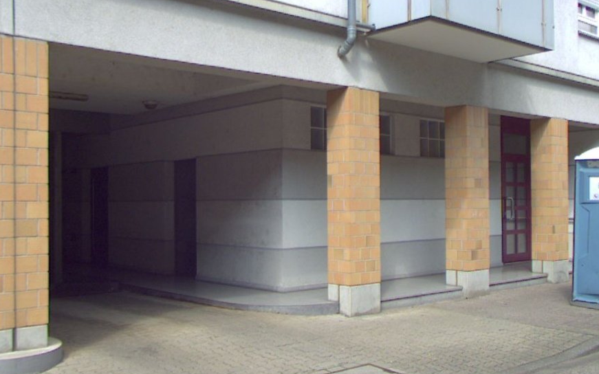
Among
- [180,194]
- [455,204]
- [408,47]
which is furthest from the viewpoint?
[180,194]

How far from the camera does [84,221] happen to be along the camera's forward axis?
47.2 ft

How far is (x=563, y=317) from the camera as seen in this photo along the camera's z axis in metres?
8.78

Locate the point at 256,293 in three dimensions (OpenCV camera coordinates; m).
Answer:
(-0.63, 1.46, 9.74)

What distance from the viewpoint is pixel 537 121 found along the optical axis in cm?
1237

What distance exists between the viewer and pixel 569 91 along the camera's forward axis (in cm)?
1254

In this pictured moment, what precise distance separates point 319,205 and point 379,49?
238 cm

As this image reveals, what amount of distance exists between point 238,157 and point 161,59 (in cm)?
356

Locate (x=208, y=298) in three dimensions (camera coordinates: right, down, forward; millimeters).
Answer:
(-1205, 1416, 8987)

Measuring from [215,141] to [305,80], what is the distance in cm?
290

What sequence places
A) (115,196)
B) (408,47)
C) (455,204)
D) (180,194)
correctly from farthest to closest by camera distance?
(115,196)
(180,194)
(455,204)
(408,47)

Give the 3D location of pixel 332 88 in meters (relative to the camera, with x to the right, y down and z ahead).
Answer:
(0.41, -1.22, 8.83)

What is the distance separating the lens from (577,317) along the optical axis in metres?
8.76

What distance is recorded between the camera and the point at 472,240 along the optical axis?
10374mm

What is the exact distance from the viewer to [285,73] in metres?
7.87

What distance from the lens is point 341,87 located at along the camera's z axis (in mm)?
8702

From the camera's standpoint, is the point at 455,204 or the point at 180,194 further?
the point at 180,194

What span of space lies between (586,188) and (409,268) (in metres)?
3.02

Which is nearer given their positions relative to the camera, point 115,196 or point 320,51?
point 320,51

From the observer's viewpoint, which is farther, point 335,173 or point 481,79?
point 481,79

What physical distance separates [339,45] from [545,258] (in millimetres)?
6100

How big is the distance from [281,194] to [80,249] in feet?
21.6

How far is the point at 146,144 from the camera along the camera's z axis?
40.5ft
